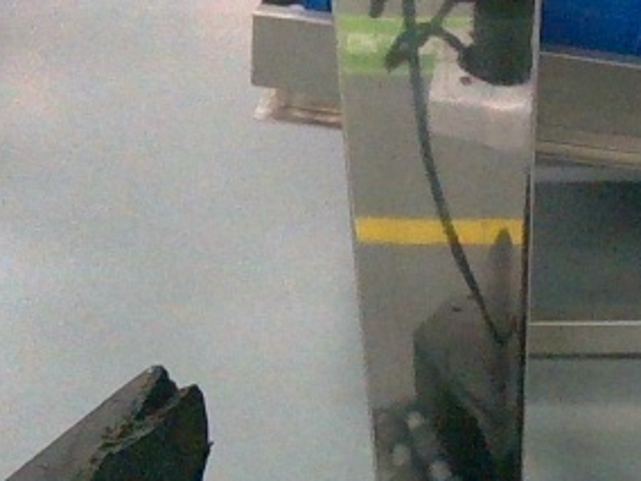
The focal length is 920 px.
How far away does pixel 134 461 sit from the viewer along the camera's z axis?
88mm

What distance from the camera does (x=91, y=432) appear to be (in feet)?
0.29

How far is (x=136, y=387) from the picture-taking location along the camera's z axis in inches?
4.07

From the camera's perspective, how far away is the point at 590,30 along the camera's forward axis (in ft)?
2.65
